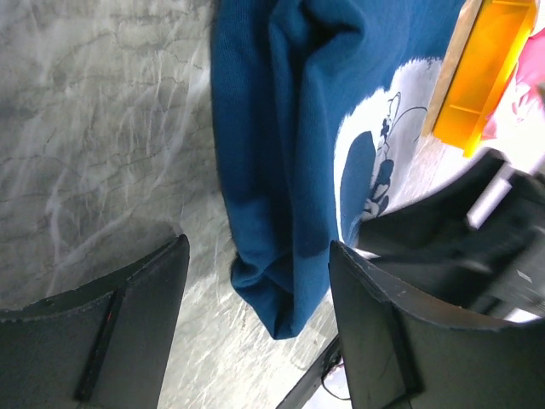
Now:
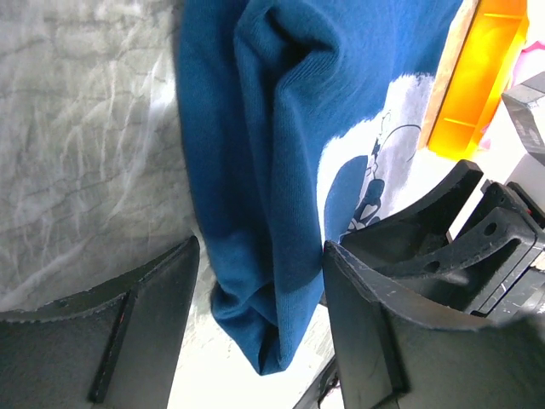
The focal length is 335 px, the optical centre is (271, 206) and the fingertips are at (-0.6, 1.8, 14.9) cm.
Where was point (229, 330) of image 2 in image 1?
[247, 297]
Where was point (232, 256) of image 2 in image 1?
[253, 229]
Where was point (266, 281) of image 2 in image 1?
[283, 252]
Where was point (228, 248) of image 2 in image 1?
[249, 221]
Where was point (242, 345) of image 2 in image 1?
[258, 311]
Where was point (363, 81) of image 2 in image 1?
[374, 62]
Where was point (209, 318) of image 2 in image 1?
[228, 286]
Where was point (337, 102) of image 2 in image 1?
[349, 80]
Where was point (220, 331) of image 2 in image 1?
[239, 299]
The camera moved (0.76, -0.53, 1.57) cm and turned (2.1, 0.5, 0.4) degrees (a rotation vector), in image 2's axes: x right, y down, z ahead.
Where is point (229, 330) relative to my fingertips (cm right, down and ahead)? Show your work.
In image 1: (247, 297)
Lens distortion: small
Without the rotation = (247, 297) rotated by (-2.1, -0.5, -0.4) degrees = (244, 311)
Parallax in y = 311 - 330 = -19 px
Pixels from centre = 311 - 206 = 105 px
Depth = (focal length * move down - pixels from centre * move ahead) / parallax = (335 * (-0.53) - 105 * 1.57) / (-19) = (-177.55 - 164.85) / (-19) = -342.4 / (-19) = 18.0 cm
Right of the camera = (x - centre x) * depth / focal length = (229 - 271) * 18.0 / 335 = -2.3 cm
Down from the camera = (y - centre y) * depth / focal length = (330 - 206) * 18.0 / 335 = 6.7 cm
From the fingertips = (right, down, depth) - fingertips = (-2.3, 6.7, 18.0) - (-0.6, 1.8, 14.9) = (-1.7, 4.9, 3.1) cm
Would closing now pinch that exact spot? no
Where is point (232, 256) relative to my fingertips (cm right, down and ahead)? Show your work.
In image 1: (253, 229)
Lens distortion: small
Without the rotation = (253, 229) rotated by (-2.1, -0.5, -0.4) degrees = (250, 242)
Parallax in x = 250 - 232 = 18 px
Pixels from centre = 250 - 271 = -21 px
Depth = (focal length * move right - pixels from centre * move ahead) / parallax = (335 * 0.76 - (-21) * 1.57) / 18 = (254.6 - (-32.97)) / 18 = 287.57 / 18 = 16.0 cm
Right of the camera = (x - centre x) * depth / focal length = (232 - 271) * 16.0 / 335 = -1.9 cm
Down from the camera = (y - centre y) * depth / focal length = (256 - 206) * 16.0 / 335 = 2.4 cm
From the fingertips = (right, down, depth) - fingertips = (-1.9, 2.4, 16.0) - (-0.6, 1.8, 14.9) = (-1.3, 0.6, 1.1) cm
Would closing now pinch that exact spot? maybe
